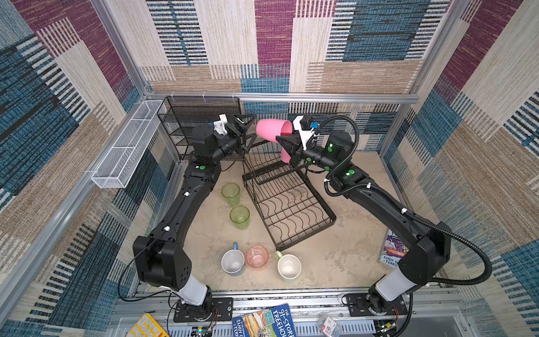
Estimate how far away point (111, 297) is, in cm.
74.5
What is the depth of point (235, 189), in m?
0.985
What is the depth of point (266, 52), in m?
0.837
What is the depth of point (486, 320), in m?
0.685
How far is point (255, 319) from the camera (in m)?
0.709
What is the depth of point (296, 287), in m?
0.805
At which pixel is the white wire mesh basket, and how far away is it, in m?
(121, 157), 0.751 m
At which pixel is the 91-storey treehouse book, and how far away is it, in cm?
(274, 321), 70.3 cm
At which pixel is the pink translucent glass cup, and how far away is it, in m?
(257, 255), 0.862 m
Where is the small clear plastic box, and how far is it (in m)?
(328, 325), 0.699 m
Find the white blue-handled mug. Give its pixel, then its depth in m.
(232, 260), 0.829 m
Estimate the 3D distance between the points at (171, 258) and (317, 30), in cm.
86.1
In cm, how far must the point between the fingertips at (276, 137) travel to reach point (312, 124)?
14.4
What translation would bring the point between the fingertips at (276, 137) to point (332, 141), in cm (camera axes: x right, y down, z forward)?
13.8, 3.5, -13.6
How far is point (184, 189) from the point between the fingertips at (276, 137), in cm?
31.2
